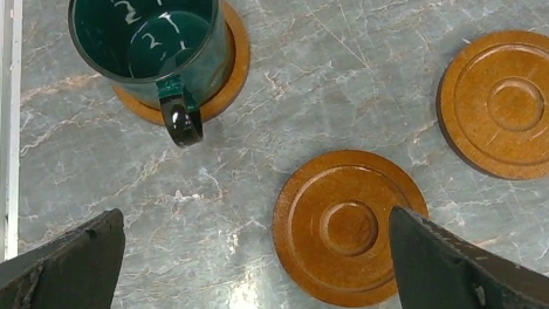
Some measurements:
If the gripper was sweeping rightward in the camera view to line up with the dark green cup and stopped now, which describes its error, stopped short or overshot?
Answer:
overshot
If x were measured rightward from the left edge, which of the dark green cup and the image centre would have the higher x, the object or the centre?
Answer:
the centre
